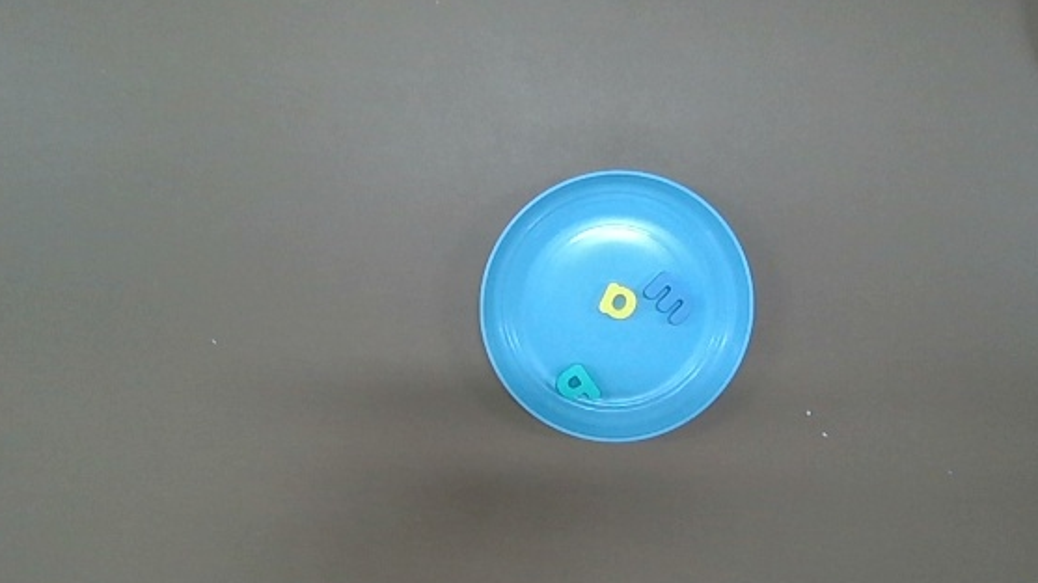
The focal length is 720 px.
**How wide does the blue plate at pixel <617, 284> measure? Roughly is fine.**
20 centimetres

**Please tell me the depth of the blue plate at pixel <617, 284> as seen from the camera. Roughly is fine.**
It's 54 centimetres away.

